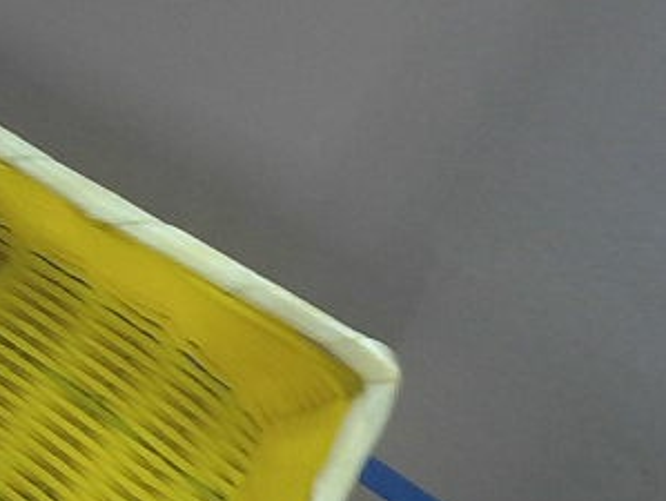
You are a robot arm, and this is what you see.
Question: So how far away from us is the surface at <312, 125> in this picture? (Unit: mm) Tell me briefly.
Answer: Maybe 398 millimetres.

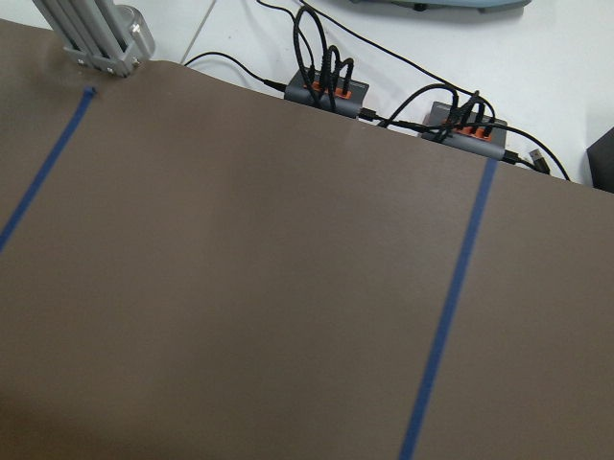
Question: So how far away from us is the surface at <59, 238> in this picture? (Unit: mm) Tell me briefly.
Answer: Maybe 403 millimetres.

